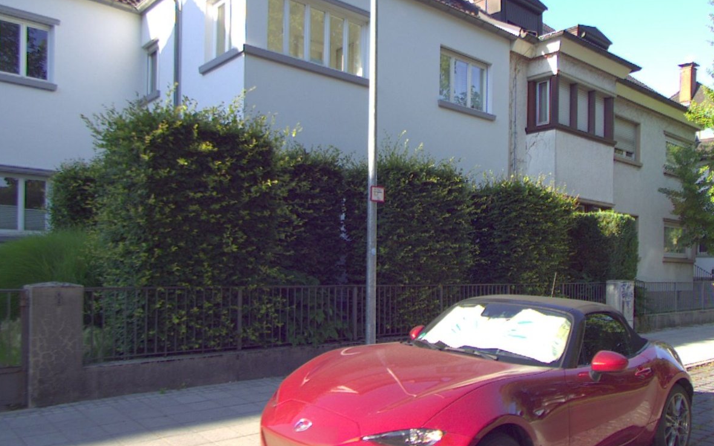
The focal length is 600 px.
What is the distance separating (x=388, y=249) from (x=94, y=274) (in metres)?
4.03

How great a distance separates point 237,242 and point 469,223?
427 cm

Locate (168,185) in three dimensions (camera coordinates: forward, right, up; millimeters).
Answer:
(6523, -2045, 387)

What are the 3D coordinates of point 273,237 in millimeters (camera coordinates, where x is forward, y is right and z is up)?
(7525, -1056, -176)

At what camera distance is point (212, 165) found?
681 centimetres

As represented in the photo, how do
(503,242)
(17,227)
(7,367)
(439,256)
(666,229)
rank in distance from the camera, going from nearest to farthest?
(7,367)
(439,256)
(503,242)
(17,227)
(666,229)

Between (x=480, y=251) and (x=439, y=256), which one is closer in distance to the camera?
(x=439, y=256)

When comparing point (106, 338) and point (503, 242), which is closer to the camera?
point (106, 338)

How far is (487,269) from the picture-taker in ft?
37.3

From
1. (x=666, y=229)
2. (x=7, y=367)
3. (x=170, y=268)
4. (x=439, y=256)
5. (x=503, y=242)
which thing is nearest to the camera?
(x=7, y=367)

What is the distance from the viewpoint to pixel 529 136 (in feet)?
52.9

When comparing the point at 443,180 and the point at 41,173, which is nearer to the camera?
the point at 443,180

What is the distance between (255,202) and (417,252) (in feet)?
9.58

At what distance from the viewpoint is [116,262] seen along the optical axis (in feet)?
22.3

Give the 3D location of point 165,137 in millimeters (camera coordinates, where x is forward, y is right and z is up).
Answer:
(6522, -2071, 887)

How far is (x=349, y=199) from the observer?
9.66 m

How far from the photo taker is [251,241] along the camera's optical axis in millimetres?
7199

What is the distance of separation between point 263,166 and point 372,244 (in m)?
2.50

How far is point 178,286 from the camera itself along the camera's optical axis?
660 centimetres

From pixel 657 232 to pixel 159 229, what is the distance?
63.8 ft

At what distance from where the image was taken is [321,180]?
30.0ft

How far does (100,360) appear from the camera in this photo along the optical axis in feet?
19.3

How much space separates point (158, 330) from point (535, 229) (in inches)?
293
